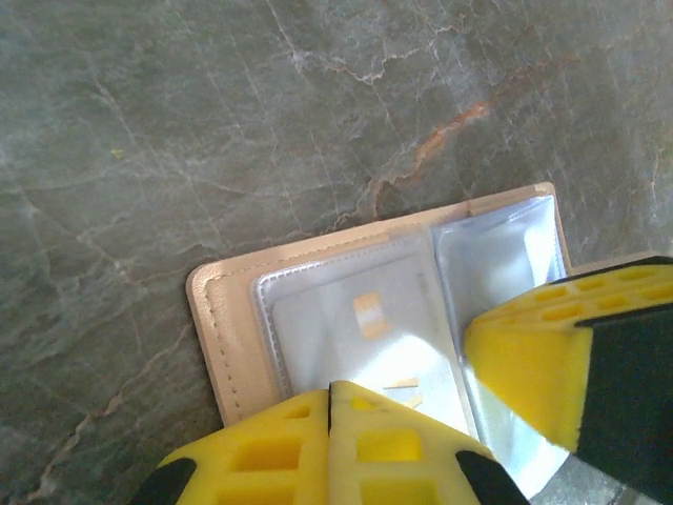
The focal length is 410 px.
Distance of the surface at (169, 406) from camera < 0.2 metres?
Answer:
yes
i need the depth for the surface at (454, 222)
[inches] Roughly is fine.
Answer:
about 6 inches
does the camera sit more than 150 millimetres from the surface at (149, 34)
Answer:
no
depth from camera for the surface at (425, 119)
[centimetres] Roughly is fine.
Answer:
about 14 centimetres
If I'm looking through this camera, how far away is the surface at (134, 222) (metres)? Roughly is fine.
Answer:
about 0.08 metres
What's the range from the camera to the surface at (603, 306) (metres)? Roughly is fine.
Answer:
about 0.11 metres
